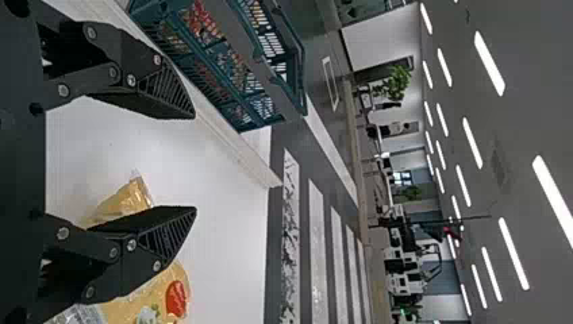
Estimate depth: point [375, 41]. Around 10.006 m
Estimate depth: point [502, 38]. Around 4.146 m
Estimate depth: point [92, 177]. Around 0.321 m
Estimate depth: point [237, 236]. Around 0.564 m
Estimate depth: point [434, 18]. Around 7.808 m
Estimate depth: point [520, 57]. Around 3.679 m
